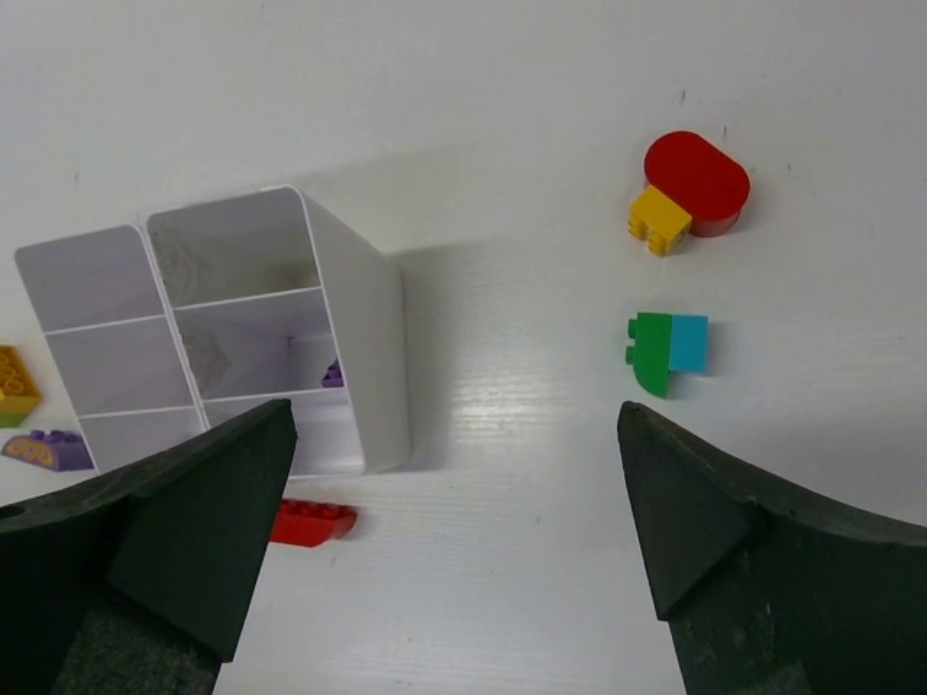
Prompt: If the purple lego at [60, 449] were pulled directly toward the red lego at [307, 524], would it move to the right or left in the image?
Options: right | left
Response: right

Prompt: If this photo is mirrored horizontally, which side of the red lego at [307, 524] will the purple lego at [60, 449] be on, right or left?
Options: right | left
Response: right

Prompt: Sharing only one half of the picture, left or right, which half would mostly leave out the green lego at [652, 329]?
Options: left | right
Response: left

